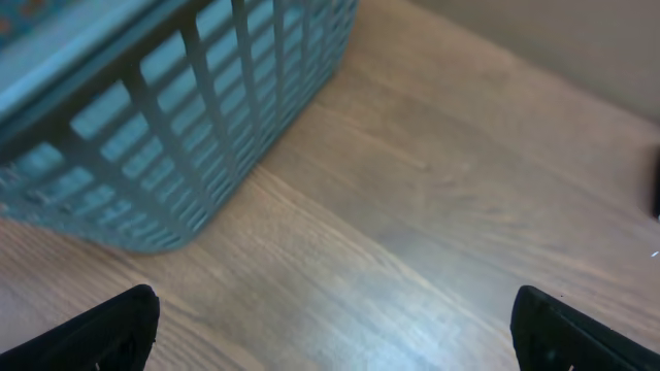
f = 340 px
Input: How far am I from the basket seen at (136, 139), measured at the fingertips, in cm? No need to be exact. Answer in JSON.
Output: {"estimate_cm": 13}
